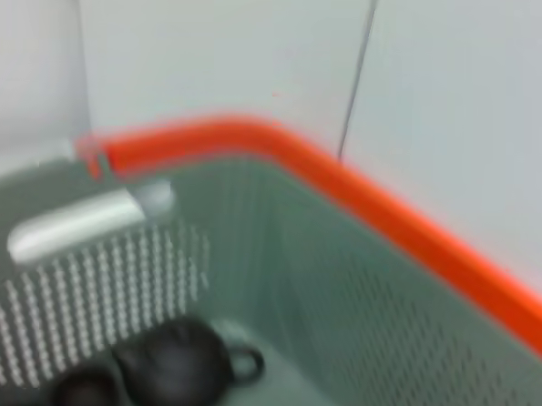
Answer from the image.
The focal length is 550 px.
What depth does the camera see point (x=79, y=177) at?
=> 0.32 metres
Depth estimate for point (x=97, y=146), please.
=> 0.35 metres
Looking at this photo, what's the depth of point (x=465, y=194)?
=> 0.32 metres
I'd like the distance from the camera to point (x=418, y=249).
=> 0.34 metres
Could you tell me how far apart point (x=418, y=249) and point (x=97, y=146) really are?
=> 0.21 metres
